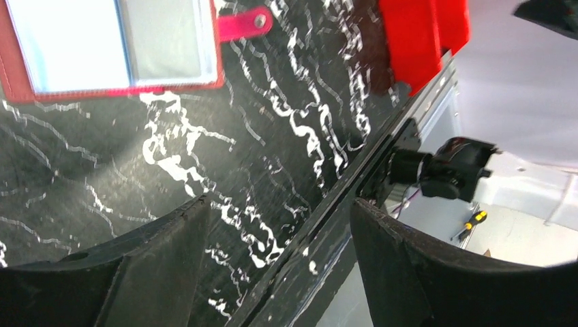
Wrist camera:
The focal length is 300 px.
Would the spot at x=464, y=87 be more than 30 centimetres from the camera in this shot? yep
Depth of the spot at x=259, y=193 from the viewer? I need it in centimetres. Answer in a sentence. By my estimate, the spot at x=259, y=193 is 34.1 centimetres from the camera.
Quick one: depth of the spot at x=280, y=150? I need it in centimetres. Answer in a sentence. From the viewpoint of this photo, the spot at x=280, y=150 is 35.2 centimetres away.
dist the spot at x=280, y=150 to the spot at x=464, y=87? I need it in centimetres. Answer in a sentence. The direct distance between the spot at x=280, y=150 and the spot at x=464, y=87 works out to 52.2 centimetres.
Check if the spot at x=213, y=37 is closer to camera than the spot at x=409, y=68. yep
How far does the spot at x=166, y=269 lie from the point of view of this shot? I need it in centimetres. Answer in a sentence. Looking through the camera, the spot at x=166, y=269 is about 9.5 centimetres away.
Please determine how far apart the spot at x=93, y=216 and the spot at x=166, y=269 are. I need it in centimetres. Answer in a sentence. The direct distance between the spot at x=93, y=216 and the spot at x=166, y=269 works out to 17.9 centimetres.
